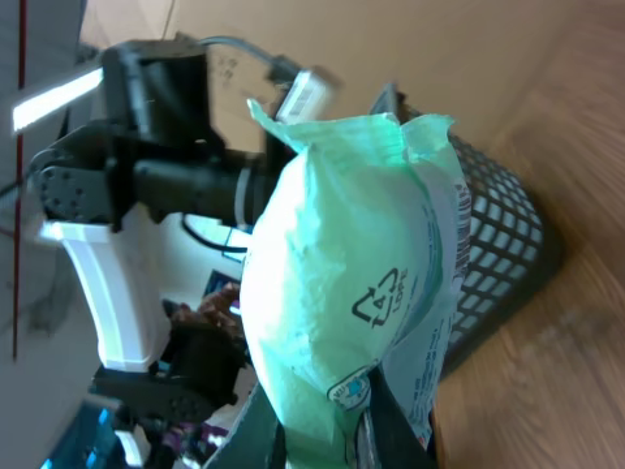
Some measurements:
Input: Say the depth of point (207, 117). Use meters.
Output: Approximately 0.327 m.
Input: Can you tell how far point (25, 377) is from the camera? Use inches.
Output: Estimated at 165.6 in.
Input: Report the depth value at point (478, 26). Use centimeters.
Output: Approximately 80.9 cm.
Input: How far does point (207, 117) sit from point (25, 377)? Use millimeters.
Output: Straight line: 4990 mm.
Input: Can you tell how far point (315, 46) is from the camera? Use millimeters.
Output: 873 mm or so.
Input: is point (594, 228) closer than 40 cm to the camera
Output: no
